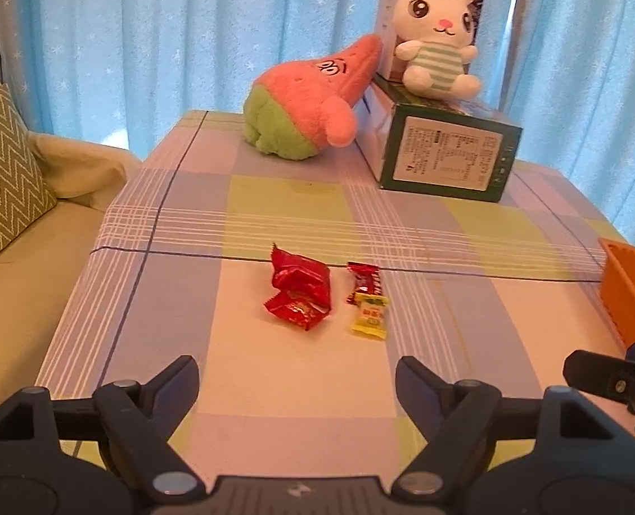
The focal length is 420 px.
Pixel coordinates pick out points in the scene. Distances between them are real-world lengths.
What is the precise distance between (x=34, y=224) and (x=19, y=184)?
11.4 cm

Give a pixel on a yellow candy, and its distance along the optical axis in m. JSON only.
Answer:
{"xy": [372, 317], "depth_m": 0.363}

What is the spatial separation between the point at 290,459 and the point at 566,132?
35.96 inches

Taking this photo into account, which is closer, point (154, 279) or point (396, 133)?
point (154, 279)

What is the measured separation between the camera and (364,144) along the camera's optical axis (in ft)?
2.195

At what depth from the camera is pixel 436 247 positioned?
0.484 metres

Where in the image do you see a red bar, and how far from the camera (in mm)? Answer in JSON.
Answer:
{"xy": [366, 282], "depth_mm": 393}

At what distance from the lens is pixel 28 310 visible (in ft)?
2.315

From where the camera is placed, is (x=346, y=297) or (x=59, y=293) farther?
(x=59, y=293)

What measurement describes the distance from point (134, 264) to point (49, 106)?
1.040 m

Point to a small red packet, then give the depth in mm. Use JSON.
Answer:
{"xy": [297, 311], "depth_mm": 346}

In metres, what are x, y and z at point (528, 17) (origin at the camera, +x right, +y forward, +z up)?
(0.422, 0.658, 0.474)

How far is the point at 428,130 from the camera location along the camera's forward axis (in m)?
0.534

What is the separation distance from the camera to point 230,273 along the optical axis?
0.396 meters

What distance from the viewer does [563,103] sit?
2.586 feet

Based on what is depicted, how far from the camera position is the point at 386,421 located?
29.3 centimetres

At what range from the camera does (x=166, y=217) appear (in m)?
0.449

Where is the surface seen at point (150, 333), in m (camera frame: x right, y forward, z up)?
(-0.136, 0.322, -0.062)

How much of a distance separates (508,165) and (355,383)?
436 mm

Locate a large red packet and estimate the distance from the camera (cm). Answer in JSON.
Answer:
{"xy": [301, 274], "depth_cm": 36.5}

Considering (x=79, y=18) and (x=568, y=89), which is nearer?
(x=568, y=89)
